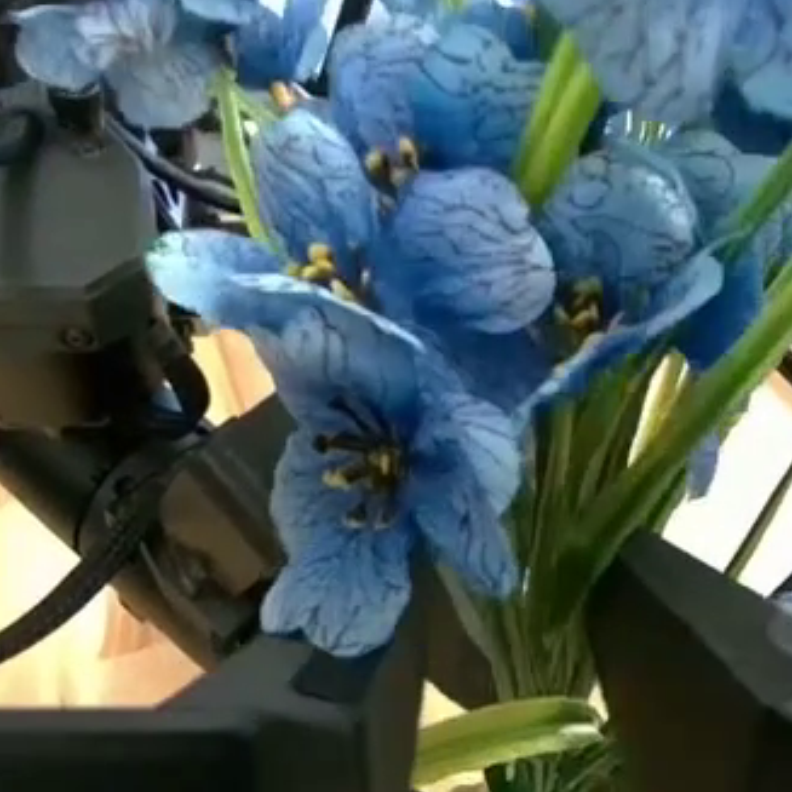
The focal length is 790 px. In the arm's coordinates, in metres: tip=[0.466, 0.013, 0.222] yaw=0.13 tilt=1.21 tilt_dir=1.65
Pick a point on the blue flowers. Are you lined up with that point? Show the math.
Blue flowers: at (403, 301)
Going straight down, the gripper lands at: (525, 545)
Offset right in the picture ≈ -0.020 m
Offset up in the picture ≈ 0.001 m
Picture right, in the arm's axes = (cos(yaw), sin(yaw)) = (cos(0.13), sin(0.13)) = (0.992, 0.130)
Picture up, in the arm's axes = (-sin(yaw), cos(yaw)) = (-0.130, 0.992)
Move = offset right × picture right + offset up × picture up = -0.020 × (0.992, 0.130) + 0.001 × (-0.130, 0.992) = (-0.020, -0.002) m
Target = tip + move = (0.466, 0.013) + (-0.020, -0.002) = (0.446, 0.011) m
Length of the move = √((-0.020)² + (-0.002)²) = 0.02010 m
Lined up (within 0.02 m)? 0.02010 ≥ 0.02, so no
